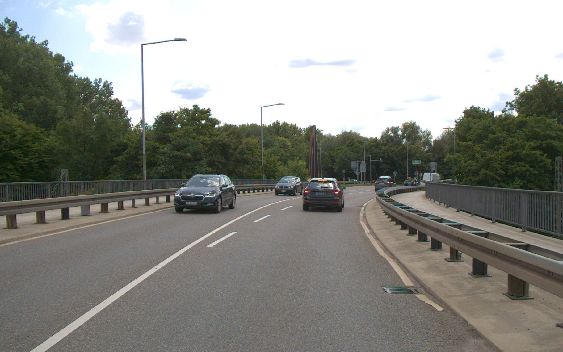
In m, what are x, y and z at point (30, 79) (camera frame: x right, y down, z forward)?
(-38.41, -14.10, 77.09)

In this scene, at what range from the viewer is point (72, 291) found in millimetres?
6500

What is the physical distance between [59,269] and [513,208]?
35.8 ft

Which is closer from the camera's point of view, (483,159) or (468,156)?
(483,159)

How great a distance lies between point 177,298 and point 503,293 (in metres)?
4.06

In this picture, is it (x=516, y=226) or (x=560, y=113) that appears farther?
(x=560, y=113)

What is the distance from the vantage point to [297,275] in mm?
7807

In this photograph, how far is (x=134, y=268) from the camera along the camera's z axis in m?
8.06

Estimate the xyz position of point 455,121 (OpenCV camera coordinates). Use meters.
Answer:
(26.78, -8.03, 76.24)

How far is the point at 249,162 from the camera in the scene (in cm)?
5315

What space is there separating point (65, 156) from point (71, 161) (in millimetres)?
927

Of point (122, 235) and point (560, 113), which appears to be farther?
point (560, 113)

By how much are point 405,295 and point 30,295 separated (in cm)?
481

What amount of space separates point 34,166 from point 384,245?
55.1 m

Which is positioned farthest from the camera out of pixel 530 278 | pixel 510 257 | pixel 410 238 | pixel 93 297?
pixel 410 238

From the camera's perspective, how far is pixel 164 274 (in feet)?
25.3

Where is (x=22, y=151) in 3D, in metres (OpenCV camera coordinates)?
(-29.19, -2.59, 56.89)

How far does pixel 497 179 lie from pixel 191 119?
37867mm

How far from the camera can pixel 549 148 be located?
215ft

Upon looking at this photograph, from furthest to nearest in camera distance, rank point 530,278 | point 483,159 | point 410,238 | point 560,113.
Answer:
point 560,113 > point 483,159 > point 410,238 > point 530,278

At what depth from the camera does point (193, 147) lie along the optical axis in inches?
1952

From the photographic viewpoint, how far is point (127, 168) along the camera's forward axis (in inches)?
2277

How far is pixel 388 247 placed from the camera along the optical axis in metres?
11.1
